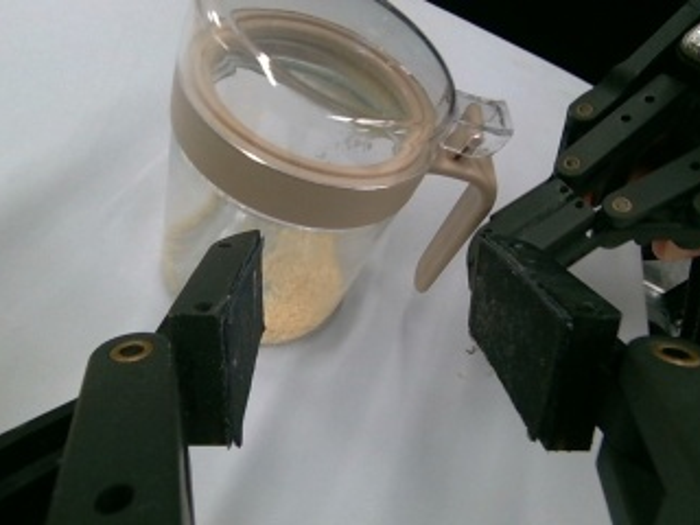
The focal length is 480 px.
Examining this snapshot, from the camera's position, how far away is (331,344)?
0.662ft

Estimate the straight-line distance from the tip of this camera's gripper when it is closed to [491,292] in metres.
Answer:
0.029

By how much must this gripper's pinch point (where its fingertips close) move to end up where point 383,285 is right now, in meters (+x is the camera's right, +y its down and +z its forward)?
(0.013, 0.009, 0.118)

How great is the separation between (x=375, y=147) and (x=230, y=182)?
1.69 inches

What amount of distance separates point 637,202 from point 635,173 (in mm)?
32

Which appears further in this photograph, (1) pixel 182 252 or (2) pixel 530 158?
(2) pixel 530 158

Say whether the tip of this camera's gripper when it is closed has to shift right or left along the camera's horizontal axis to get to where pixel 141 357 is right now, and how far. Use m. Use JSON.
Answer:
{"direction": "left", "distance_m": 0.034}

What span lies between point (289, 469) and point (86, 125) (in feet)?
0.599

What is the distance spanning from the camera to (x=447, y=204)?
280 mm

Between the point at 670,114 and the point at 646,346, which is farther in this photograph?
the point at 670,114

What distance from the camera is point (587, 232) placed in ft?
0.499

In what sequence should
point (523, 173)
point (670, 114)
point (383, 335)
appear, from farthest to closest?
point (523, 173) > point (383, 335) > point (670, 114)

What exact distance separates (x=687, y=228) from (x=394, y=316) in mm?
116

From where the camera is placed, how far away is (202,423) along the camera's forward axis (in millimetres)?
77

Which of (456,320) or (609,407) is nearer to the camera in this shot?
(609,407)

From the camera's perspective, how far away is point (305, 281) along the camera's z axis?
0.164m

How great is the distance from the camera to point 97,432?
54 mm

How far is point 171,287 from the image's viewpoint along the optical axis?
7.41 inches

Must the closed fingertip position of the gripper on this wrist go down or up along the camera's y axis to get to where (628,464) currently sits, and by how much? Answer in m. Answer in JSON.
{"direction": "down", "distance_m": 0.026}

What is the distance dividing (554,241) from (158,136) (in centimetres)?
18.9

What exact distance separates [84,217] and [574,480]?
0.236 metres

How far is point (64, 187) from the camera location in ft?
0.649

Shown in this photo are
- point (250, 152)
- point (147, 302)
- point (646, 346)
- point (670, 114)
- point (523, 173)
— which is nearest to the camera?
point (646, 346)

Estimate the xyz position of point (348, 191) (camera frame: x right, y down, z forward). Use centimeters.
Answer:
(-0.1, -2.0, 13.4)

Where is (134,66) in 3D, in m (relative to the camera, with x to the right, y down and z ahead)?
(-0.120, -0.108, 0.255)

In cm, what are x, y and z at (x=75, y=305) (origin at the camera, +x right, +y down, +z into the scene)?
(-10.3, 1.6, 17.2)

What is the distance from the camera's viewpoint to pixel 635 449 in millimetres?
66
